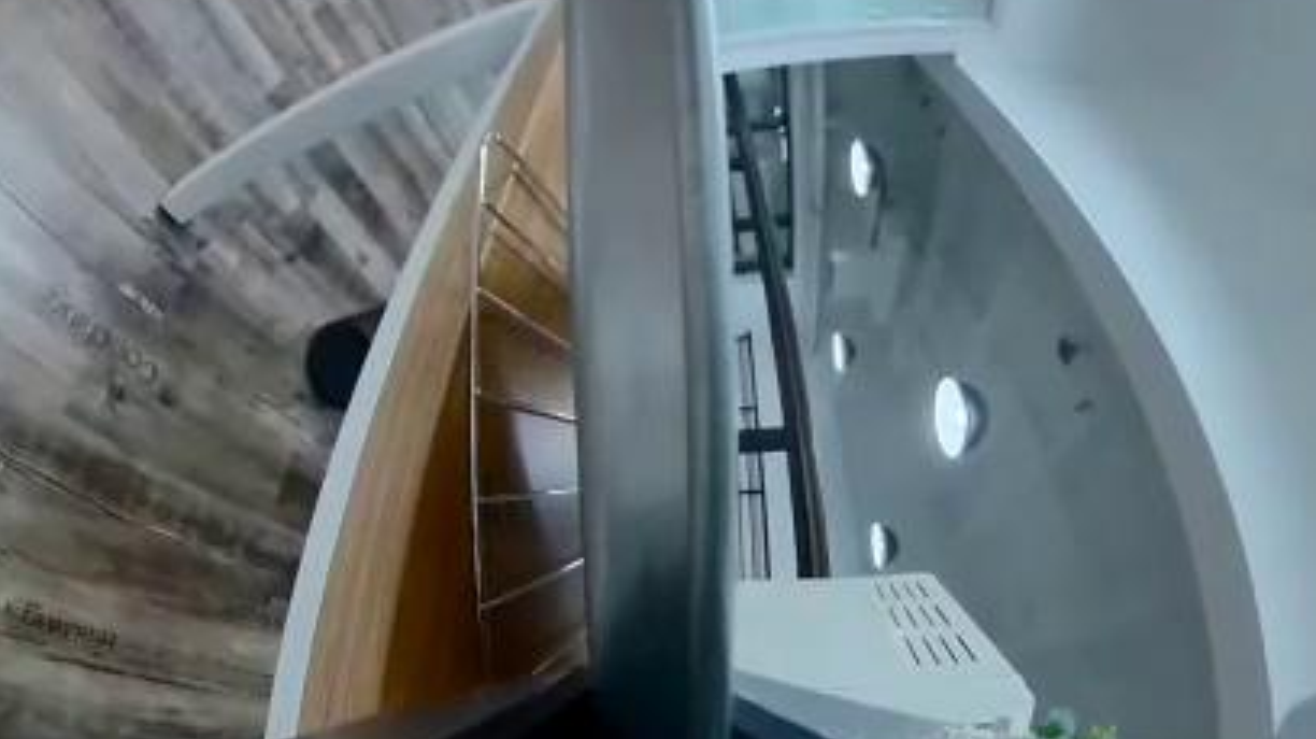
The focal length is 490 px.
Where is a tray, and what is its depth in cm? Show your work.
Position in the image: (646, 233)
Edge pixels: (578, 419), (733, 416)
Span in the image = sqrt((733 - 578)^2 + (419 - 416)^2) = 155 px
Physical span ≈ 2.2 cm
Distance from the camera = focal length * physical span / span in the image = 490 * 2.2 / 155 = 7.0 cm
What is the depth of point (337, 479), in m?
0.123
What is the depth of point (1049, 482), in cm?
284.6
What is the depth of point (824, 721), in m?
0.070
